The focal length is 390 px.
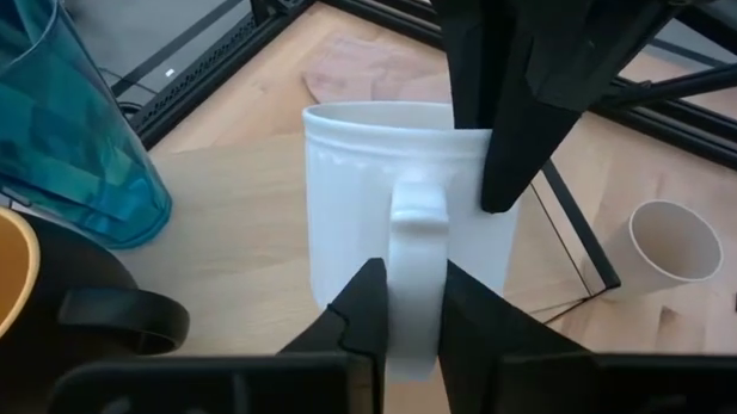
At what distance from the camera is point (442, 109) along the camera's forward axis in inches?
7.62

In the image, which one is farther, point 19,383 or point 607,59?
point 19,383

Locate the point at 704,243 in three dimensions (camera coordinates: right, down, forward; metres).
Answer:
(0.318, 0.035, 0.358)

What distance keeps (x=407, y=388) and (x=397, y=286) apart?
33.0 centimetres

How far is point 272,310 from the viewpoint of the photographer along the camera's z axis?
0.265m

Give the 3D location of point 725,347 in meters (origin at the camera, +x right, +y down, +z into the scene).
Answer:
(0.383, 0.151, 0.405)

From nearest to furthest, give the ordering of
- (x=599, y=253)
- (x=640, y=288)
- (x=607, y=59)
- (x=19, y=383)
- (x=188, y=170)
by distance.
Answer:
(x=607, y=59)
(x=19, y=383)
(x=599, y=253)
(x=188, y=170)
(x=640, y=288)

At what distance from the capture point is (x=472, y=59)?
0.122 metres

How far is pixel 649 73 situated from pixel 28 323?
0.768 metres

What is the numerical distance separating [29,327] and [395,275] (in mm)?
161

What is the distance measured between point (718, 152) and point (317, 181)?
0.634 metres

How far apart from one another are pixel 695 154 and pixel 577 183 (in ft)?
0.642

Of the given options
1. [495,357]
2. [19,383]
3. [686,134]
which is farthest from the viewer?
[686,134]

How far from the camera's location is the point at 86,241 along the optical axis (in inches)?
8.10

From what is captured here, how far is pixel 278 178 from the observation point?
1.043ft

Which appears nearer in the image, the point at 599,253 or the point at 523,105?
the point at 523,105

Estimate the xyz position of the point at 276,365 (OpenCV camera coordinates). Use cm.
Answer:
(-0.8, 1.5, 3.5)

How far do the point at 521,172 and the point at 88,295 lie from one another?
188 millimetres

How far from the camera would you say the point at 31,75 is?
161 mm

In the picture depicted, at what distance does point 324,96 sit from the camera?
552 millimetres

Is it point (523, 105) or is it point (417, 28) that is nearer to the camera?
point (523, 105)

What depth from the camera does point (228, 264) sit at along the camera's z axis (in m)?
0.280

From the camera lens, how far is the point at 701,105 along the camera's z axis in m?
0.563
